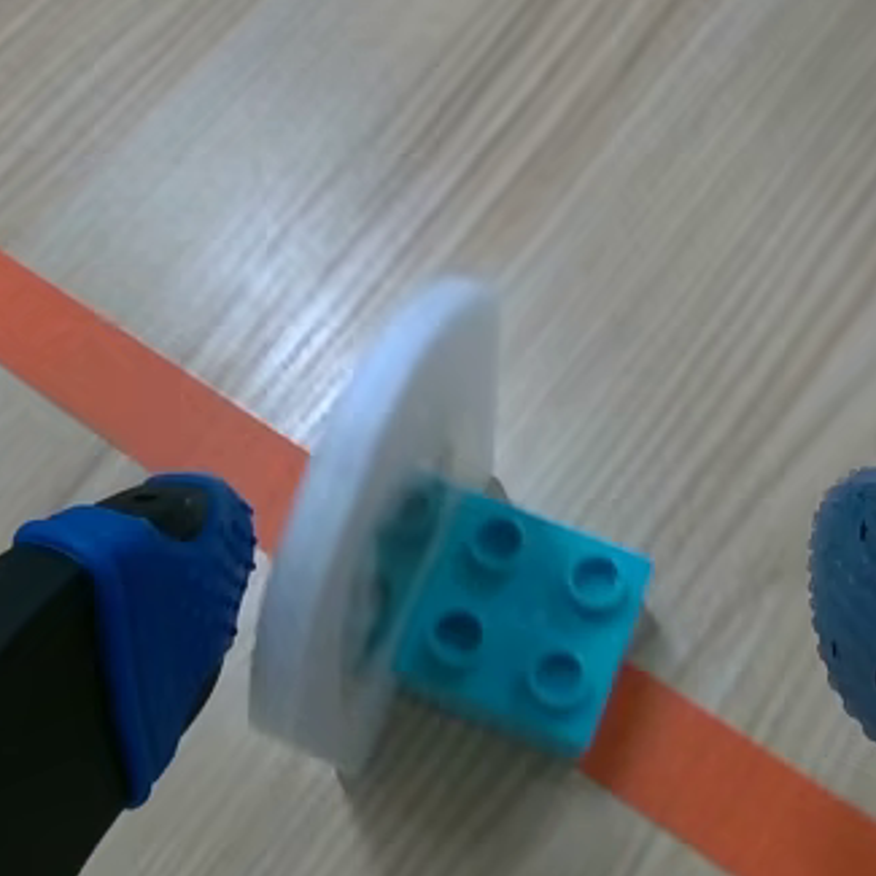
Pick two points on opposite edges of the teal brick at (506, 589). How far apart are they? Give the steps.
Real size ≈ 3.5 cm
Edges: (456, 715), (536, 515)
Size in pixels = √((536 − 456)² + (715 − 515)²) = 215 px
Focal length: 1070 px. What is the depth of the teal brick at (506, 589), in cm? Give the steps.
Depth = focal length × real size / size in pixels = 1070 × 3.5 / 215 = 17.4 cm
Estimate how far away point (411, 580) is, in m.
0.164
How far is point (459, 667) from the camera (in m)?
0.167
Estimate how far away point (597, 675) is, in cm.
16.5
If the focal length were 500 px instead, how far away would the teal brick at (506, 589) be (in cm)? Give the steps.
Depth = focal length × real size / size in pixels = 500 × 3.5 / 215 = 8.1 cm
